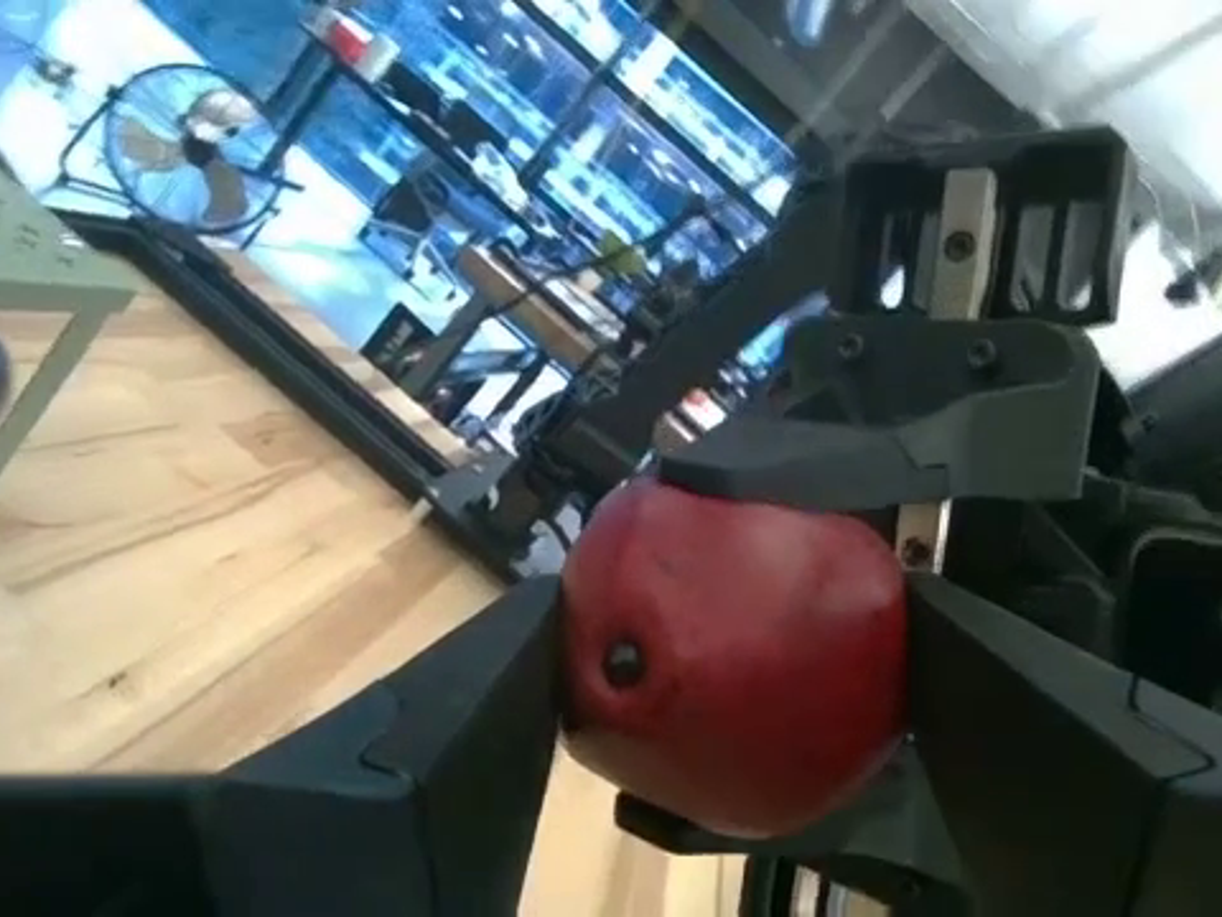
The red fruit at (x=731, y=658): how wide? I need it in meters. roughly 0.040 m
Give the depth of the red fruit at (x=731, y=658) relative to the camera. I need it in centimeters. roughly 9.0 cm
